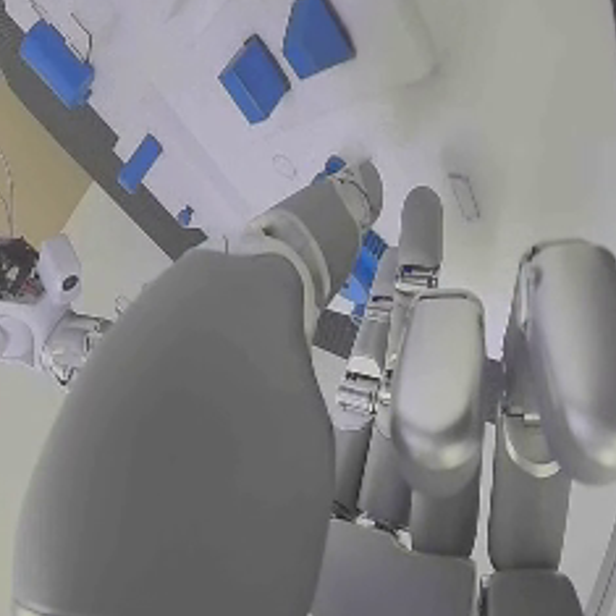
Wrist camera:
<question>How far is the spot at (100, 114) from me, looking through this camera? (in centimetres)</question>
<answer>roughly 29.6cm</answer>
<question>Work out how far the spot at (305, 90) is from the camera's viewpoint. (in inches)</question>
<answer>roughly 5.1in</answer>
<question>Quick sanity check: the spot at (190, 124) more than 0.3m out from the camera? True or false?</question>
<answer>false</answer>
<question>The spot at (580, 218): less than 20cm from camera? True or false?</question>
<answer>true</answer>
